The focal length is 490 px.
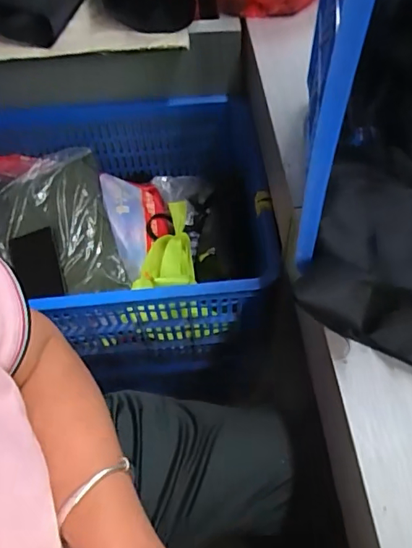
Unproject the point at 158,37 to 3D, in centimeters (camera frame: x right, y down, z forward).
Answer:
(-7.5, -37.1, 74.0)

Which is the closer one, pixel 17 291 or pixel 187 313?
pixel 17 291

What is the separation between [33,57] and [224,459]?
627mm

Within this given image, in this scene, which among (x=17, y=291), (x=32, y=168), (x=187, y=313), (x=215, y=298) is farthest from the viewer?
(x=32, y=168)

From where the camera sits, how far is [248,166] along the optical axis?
39.34 inches

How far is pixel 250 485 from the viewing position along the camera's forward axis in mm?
573

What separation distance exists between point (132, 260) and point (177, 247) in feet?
0.28

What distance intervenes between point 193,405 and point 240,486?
0.11m

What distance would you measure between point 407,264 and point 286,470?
0.28 m

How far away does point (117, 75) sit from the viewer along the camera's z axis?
79.7 centimetres

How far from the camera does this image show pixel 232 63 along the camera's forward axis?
81.8 centimetres

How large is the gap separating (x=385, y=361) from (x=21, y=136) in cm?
76.7

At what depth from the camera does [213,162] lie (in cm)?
100.7

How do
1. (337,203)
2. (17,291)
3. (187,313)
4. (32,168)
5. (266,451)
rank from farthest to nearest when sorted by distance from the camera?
(32,168) > (187,313) > (266,451) > (337,203) > (17,291)

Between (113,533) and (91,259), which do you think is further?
(91,259)

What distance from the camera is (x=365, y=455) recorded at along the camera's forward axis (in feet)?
1.55

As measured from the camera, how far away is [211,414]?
61.1cm

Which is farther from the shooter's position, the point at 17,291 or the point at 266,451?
the point at 266,451

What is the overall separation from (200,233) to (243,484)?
1.818 feet

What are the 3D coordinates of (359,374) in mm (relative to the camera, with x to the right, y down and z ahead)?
(154, 99, 487)

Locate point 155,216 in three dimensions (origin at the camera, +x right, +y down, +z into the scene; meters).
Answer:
(-0.100, -0.116, 0.969)

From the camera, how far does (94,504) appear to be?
1.047 feet

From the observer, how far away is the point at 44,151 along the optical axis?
3.088 ft
